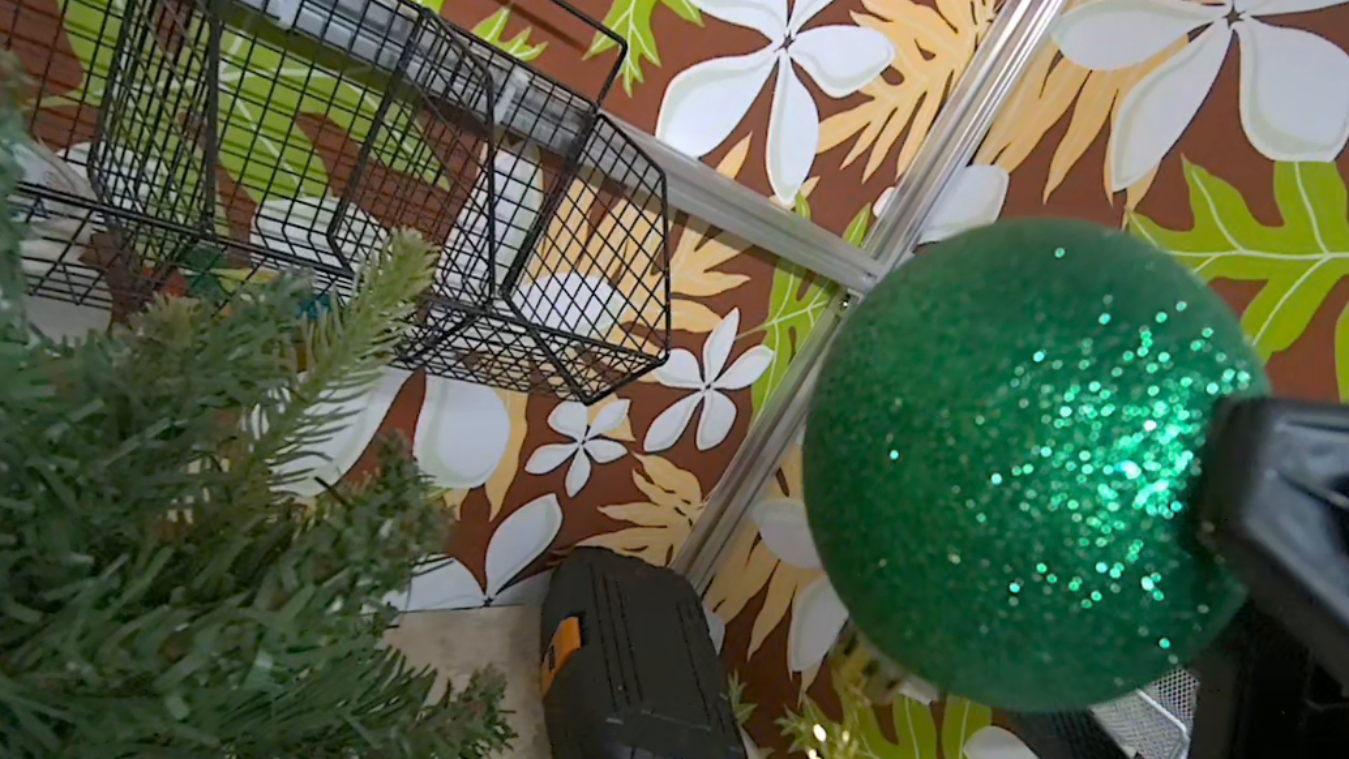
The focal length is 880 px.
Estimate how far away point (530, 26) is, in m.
0.502
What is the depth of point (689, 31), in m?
0.571
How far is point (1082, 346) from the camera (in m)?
0.089
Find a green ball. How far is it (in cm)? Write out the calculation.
Pixel: (1035, 369)
Endpoints: (805, 438), (1197, 482)
Apparent span = √((1197 − 805)² + (482 − 438)²) = 394 px
Real span ≈ 4.2 cm
Depth = focal length × real span / apparent span = 880 × 4.2 / 394 = 9.4 cm
